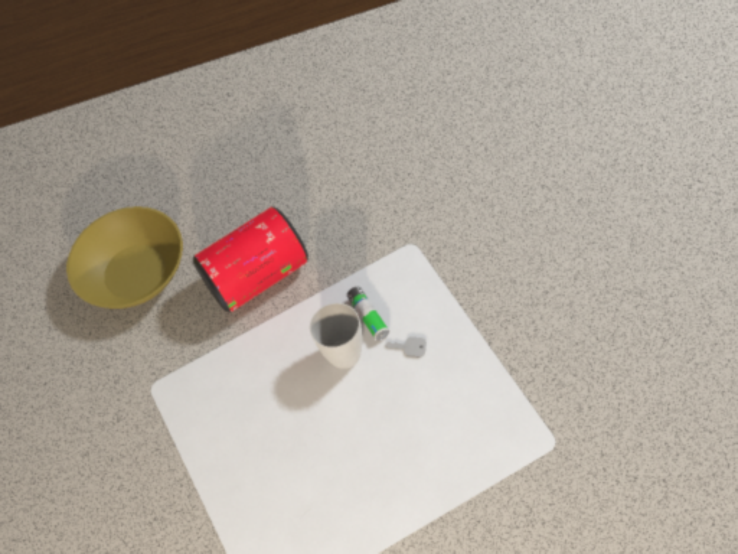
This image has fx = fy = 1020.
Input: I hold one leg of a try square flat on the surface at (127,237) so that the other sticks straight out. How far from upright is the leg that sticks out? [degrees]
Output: 40
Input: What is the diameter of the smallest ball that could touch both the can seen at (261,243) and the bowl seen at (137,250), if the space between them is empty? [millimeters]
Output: 18
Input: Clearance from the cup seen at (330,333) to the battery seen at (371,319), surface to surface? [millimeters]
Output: 15
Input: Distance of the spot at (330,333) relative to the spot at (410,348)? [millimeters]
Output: 86
